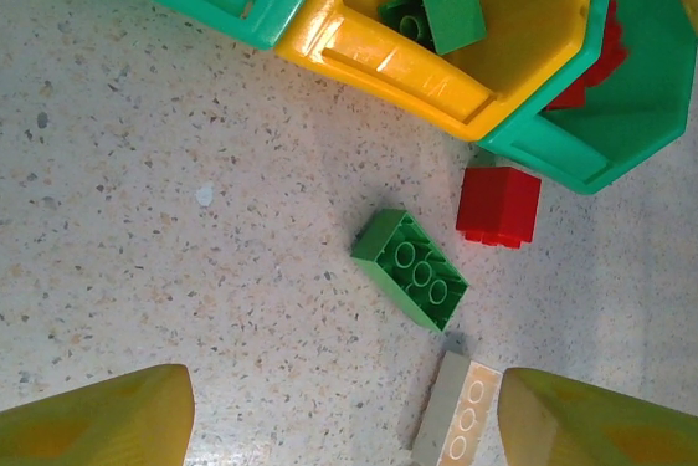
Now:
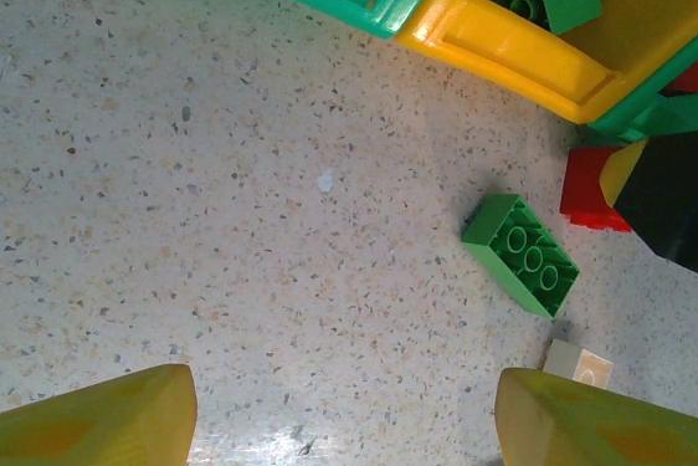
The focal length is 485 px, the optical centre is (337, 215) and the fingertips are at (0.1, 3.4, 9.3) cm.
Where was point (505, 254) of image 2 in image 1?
[394, 269]
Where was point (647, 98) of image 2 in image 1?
[527, 120]
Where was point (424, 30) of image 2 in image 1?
[303, 43]
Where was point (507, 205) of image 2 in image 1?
[395, 220]
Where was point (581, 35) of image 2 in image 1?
[467, 57]
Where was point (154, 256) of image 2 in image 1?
[1, 275]
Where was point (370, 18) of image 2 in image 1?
[245, 28]
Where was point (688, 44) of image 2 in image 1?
[559, 70]
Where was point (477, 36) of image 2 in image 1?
[358, 52]
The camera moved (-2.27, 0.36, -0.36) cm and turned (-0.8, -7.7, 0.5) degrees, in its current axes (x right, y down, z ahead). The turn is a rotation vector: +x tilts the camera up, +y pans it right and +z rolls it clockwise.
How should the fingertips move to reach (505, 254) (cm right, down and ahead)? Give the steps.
In image 1: (394, 269)
Lens distortion: small
With the camera's turn undone = (394, 269) rotated by (0.8, 7.7, -0.5) degrees = (462, 263)
Disparity in x = 462 - 505 = -43 px
Pixels from centre = 462 - 337 = 125 px
Depth = (focal length * move right - pixels from centre * move ahead) / disparity = (485 * (-2.27) - 125 * (-0.36)) / (-43) = (-1100.95 - (-45)) / (-43) = -1055.95 / (-43) = 24.6 cm
Right of the camera = (x - centre x) * depth / focal length = (505 - 337) * 24.6 / 485 = 8.5 cm
Down from the camera = (y - centre y) * depth / focal length = (254 - 215) * 24.6 / 485 = 2.0 cm
From the fingertips = (right, down, depth) - fingertips = (8.5, 2.0, 24.6) - (0.1, 3.4, 9.3) = (8.4, -1.4, 15.3) cm
Between the fingers? no
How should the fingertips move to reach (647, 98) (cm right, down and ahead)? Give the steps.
In image 1: (527, 120)
Lens distortion: too large to triangulate
Estimated depth ~ 23.0 cm
Right of the camera ~ 14.9 cm
Down from the camera ~ -5.6 cm
From the fingertips = (right, down, depth) - fingertips = (14.9, -5.6, 23.0) - (0.1, 3.4, 9.3) = (14.8, -9.0, 13.7) cm
Between the fingers? no
